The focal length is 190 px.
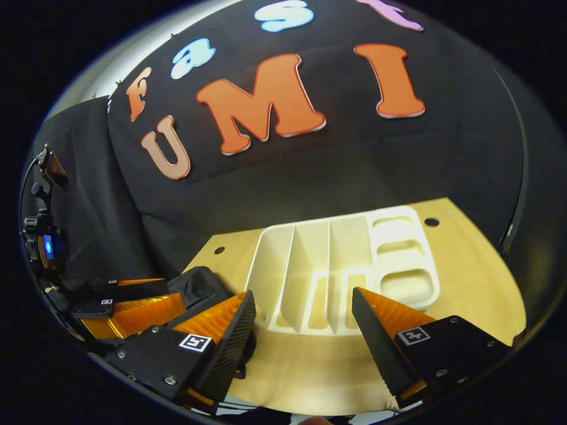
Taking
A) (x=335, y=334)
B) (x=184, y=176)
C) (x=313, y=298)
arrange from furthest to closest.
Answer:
(x=184, y=176) → (x=313, y=298) → (x=335, y=334)

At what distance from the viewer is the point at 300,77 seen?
14.48 inches

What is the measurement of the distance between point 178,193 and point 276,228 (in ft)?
1.844

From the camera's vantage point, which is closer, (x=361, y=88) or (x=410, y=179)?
(x=361, y=88)

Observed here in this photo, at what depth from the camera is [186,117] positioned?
507 mm

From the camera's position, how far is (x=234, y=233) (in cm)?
81.0

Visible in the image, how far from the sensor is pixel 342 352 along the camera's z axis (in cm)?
24.9

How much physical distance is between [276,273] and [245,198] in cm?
36.4

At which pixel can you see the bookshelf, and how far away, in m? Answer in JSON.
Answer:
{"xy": [341, 265], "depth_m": 0.423}

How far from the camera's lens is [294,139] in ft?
1.633

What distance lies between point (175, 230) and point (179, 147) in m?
0.499

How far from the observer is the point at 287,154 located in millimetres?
535

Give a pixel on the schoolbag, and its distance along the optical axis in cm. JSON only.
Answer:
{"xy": [202, 283], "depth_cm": 49.7}

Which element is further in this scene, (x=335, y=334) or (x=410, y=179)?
(x=410, y=179)

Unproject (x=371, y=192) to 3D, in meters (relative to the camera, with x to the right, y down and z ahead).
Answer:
(0.280, -0.076, 0.559)

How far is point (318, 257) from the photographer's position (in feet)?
1.396

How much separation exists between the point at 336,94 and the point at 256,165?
344mm

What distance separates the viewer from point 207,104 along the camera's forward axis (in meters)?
0.465

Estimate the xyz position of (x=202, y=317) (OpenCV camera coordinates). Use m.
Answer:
(-0.055, 0.077, 0.098)
